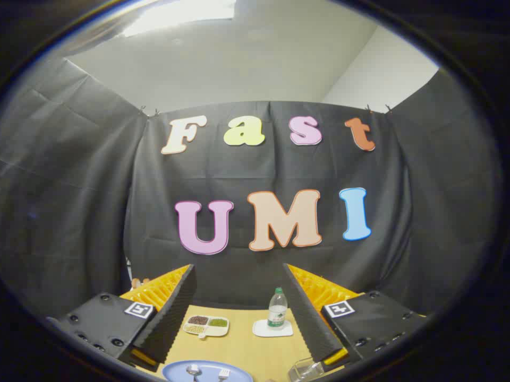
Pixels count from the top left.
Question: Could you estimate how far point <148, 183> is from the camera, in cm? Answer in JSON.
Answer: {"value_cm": 87.2}

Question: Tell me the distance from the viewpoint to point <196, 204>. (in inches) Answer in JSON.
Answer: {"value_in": 32.1}

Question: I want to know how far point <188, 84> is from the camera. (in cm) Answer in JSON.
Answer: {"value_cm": 182.9}

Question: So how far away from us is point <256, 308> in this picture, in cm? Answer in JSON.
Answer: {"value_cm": 63.5}

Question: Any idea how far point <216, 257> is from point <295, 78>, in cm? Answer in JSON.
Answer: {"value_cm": 253.8}

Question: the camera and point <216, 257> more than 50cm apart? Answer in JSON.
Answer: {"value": true}

